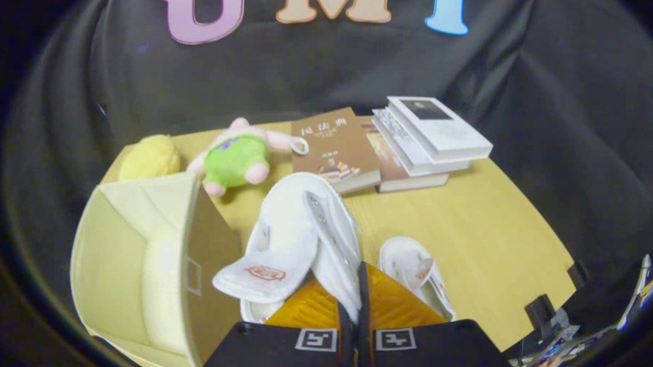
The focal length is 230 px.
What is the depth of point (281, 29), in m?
0.559
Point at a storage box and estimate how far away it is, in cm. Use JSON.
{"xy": [166, 215], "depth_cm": 18.2}
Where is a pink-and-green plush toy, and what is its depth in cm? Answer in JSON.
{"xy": [232, 163], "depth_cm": 37.9}
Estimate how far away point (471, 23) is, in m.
0.630
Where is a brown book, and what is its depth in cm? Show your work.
Position in the image: (340, 158)
Opposite edges: (293, 163), (369, 144)
Span in the image = sqrt((369 - 293)^2 + (163 - 144)^2) = 78 px
Real span ≈ 17.0 cm
Depth = focal length * real span / span in the image = 230 * 17.0 / 78 = 50.1 cm
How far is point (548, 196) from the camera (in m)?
0.773
